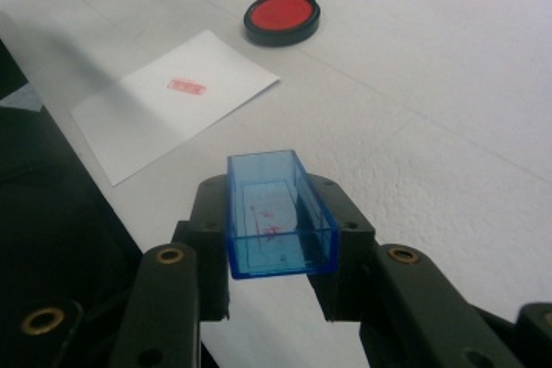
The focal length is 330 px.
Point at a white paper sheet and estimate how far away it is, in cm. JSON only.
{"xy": [137, 118], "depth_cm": 27.2}
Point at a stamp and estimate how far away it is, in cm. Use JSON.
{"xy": [180, 85], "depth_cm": 28.7}
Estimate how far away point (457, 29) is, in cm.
26.9
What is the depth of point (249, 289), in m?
0.181
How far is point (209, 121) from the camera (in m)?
0.256
